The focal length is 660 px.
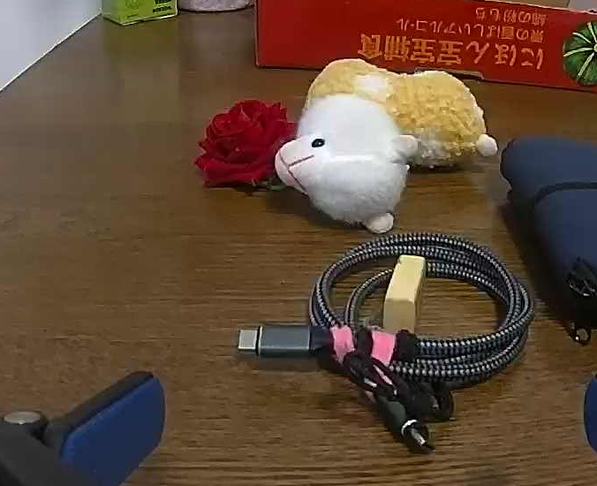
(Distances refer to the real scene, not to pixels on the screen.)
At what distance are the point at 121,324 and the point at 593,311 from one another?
19.4cm

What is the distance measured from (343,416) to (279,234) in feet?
0.398

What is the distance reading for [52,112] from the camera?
0.471 metres

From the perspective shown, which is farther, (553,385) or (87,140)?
(87,140)

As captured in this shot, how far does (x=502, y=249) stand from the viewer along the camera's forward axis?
30.4cm

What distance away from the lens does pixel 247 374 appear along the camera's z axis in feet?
0.784

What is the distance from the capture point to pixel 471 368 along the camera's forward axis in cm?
22.0

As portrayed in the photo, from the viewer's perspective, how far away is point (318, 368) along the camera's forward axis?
0.788 ft

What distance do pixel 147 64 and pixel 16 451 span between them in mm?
526

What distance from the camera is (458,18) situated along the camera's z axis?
495mm

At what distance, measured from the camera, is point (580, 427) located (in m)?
0.210

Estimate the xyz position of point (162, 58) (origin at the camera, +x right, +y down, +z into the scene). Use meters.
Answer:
(-0.127, -0.167, 0.583)

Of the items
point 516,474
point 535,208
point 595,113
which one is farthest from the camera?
point 595,113

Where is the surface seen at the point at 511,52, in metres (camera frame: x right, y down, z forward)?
(0.173, -0.156, 0.503)

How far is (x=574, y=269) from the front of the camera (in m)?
0.248

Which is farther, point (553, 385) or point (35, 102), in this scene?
point (35, 102)

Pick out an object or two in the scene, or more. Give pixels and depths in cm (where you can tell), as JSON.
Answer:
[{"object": "coiled cable", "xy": [424, 312]}, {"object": "plush sheep", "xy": [380, 140], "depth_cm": 30.8}, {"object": "red rose", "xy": [243, 144], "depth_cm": 34.7}, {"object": "open red box", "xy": [442, 29], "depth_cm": 50.2}, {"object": "navy zip pouch", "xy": [592, 228], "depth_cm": 26.1}]

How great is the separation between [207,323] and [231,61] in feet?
1.172
